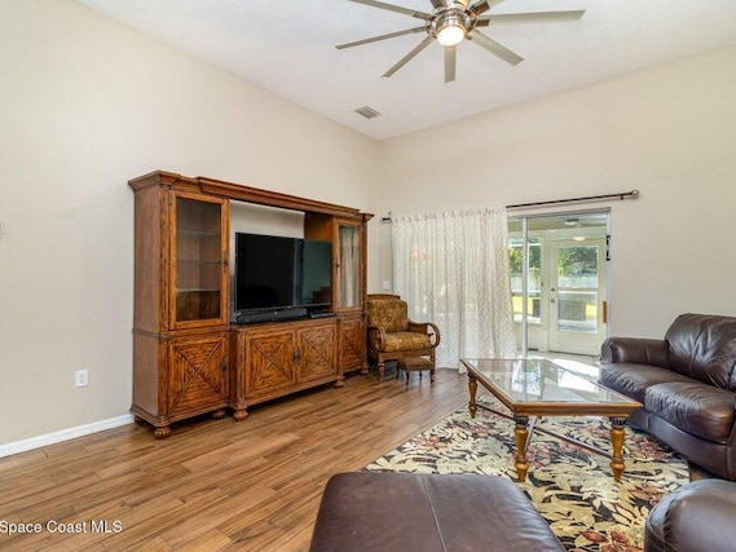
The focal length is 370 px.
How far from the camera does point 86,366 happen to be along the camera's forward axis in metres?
2.80

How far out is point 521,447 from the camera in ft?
7.22

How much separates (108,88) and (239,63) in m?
1.20

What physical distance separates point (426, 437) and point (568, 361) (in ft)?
9.43

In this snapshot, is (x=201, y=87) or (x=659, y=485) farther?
(x=201, y=87)

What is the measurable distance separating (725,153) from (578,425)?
278cm

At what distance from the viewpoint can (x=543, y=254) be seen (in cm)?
479

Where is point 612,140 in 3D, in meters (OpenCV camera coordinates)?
(2.54, -1.41, 3.92)

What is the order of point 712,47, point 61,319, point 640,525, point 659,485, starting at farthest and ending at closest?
point 712,47 → point 61,319 → point 659,485 → point 640,525

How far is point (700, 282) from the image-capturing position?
3.49 meters

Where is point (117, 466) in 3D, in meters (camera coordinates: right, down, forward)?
(-1.61, 1.22, 2.34)

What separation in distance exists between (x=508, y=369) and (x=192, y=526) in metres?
2.45

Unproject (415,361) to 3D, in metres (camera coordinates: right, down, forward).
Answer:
(0.55, 1.00, 4.33)

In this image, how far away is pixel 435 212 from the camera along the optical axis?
514 cm

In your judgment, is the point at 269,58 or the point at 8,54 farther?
the point at 269,58

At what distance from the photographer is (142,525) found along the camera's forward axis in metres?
1.79

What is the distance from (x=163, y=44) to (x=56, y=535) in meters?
3.61

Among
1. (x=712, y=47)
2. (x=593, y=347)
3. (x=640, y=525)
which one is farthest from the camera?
(x=593, y=347)

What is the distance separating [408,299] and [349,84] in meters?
2.84

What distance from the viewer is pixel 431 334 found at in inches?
187

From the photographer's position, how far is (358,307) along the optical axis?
4.57 metres

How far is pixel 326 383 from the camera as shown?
13.3ft

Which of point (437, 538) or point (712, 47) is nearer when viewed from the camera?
point (437, 538)
